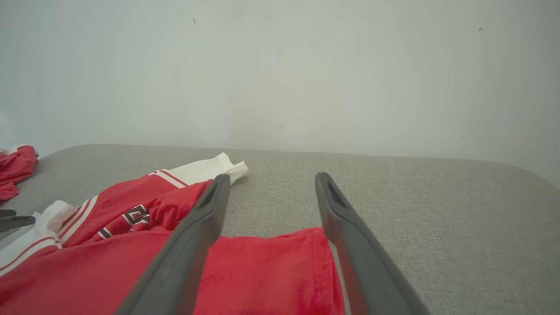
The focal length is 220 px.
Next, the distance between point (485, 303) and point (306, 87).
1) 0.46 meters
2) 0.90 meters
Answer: 1
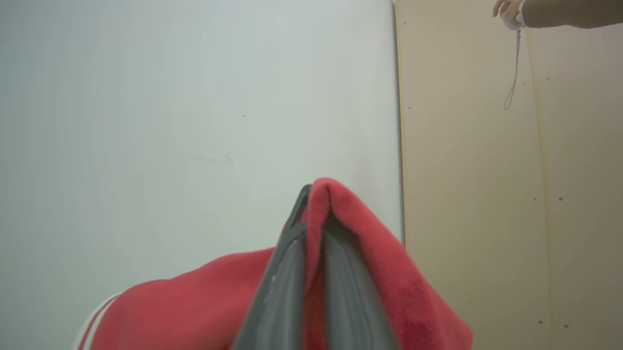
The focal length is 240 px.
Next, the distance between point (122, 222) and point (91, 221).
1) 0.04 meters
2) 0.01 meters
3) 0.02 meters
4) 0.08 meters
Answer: 1
